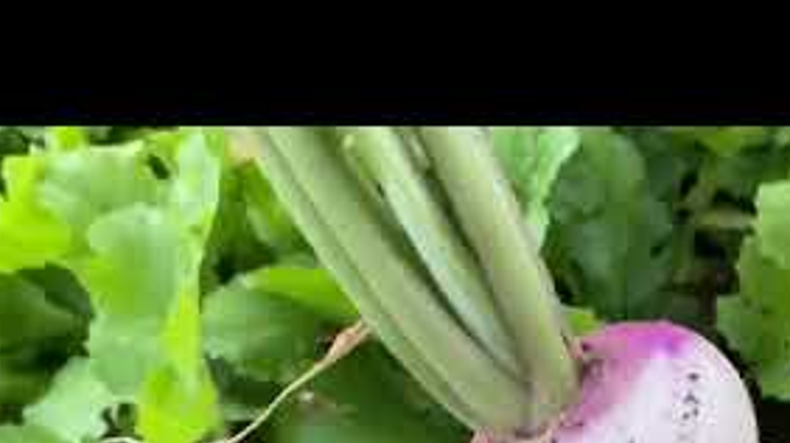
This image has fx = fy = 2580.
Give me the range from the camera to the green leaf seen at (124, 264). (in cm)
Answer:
72.8
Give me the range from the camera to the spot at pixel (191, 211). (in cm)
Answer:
72.2
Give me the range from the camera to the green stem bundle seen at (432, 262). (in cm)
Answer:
61.1
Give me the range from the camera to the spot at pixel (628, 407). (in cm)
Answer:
63.3
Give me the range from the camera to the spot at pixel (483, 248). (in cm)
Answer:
61.3
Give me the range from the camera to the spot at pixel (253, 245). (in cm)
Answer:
80.4
